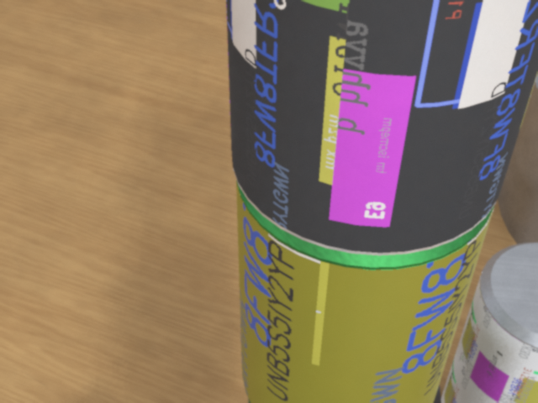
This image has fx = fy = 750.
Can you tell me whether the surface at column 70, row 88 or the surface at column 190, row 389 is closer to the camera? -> The surface at column 190, row 389
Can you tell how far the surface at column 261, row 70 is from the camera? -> ~16.0 cm
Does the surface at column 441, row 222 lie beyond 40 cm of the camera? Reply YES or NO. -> NO
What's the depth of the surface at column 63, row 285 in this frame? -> ~50.4 cm
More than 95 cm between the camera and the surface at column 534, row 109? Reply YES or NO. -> NO
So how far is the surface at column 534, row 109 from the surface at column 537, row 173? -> ~4.2 cm
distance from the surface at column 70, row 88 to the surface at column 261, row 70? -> ~53.6 cm
